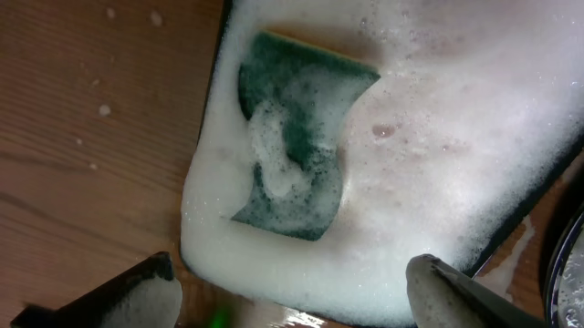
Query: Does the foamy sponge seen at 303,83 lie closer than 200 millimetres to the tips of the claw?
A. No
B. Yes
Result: B
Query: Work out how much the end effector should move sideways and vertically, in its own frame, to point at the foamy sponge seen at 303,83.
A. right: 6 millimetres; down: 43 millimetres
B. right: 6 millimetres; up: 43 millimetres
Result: B
